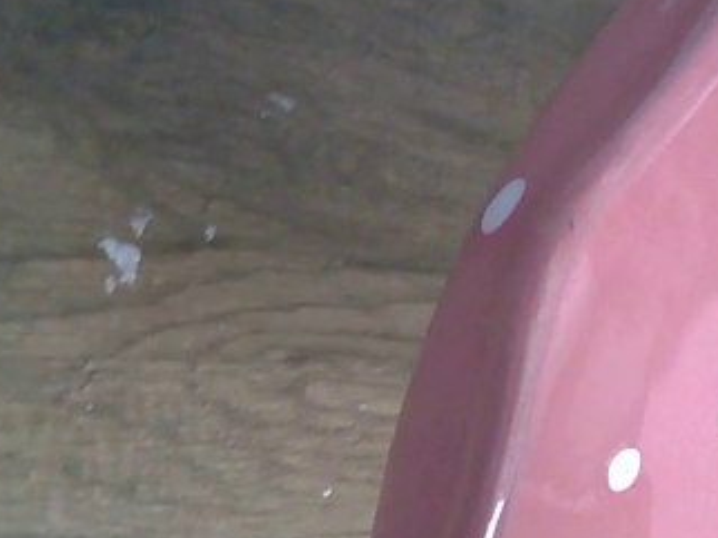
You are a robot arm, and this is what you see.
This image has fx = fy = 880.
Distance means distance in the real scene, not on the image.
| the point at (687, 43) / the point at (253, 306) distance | 25.2 cm |
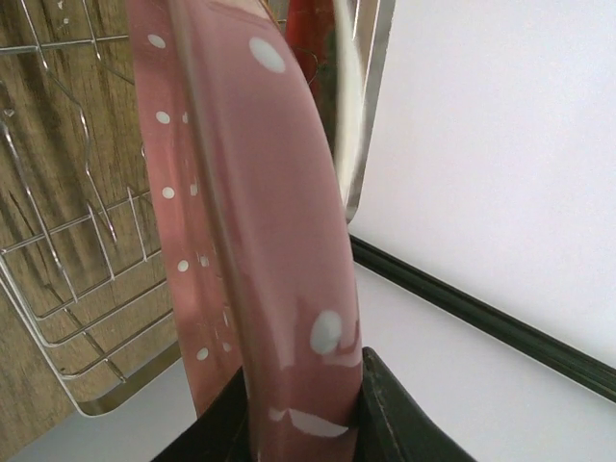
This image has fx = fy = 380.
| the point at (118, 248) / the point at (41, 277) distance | 6.1 cm |
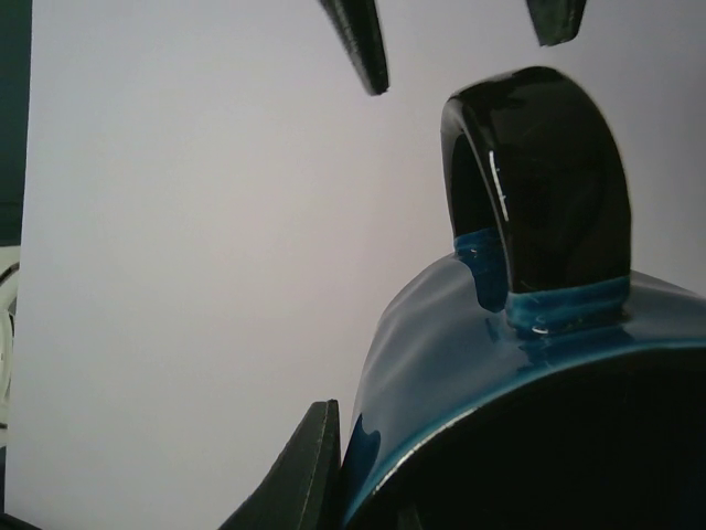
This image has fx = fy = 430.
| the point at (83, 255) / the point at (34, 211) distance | 10.1 cm |
